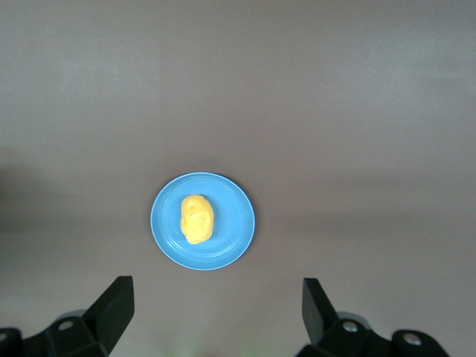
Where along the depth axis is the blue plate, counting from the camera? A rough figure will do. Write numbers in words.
fifty-six centimetres
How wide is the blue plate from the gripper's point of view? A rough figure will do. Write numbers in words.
twenty centimetres
